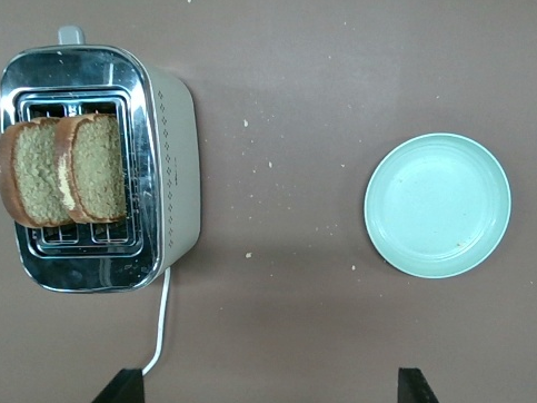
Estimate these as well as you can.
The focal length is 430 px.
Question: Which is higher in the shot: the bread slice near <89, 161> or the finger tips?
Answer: the bread slice near <89, 161>

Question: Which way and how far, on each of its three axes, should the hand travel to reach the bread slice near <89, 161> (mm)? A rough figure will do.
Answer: left by 186, up by 90, forward by 244

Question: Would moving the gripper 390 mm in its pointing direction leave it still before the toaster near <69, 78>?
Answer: no

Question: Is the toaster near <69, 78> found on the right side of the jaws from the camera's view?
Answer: no

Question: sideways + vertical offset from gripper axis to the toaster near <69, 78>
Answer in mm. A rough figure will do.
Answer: left by 211, up by 170

